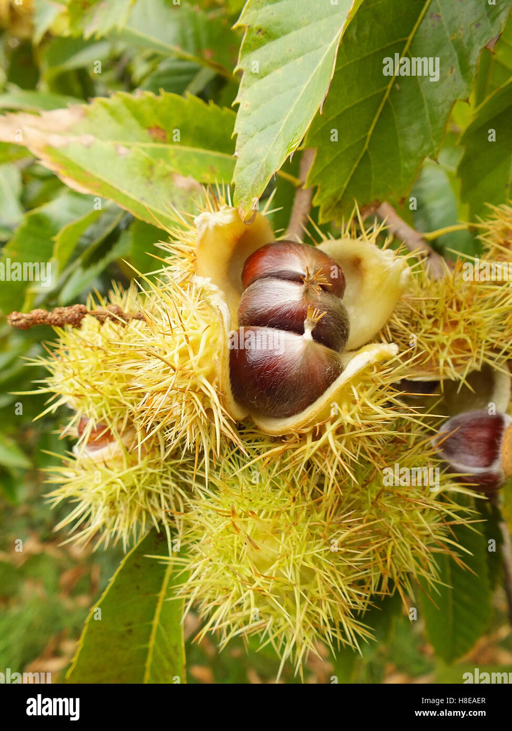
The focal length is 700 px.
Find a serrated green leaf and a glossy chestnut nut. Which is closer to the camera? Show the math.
Serrated green leaf: at (134, 623), depth ~ 21.1 cm
Glossy chestnut nut: at (279, 371), depth ~ 16.7 cm
Depths: 16.7 < 21.1
Answer: glossy chestnut nut
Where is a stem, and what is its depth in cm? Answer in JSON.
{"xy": [68, 316], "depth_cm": 18.1}
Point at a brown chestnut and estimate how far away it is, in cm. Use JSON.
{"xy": [294, 311], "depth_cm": 17.3}
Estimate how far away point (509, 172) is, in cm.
22.3
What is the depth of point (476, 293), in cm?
19.0
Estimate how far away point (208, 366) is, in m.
0.162
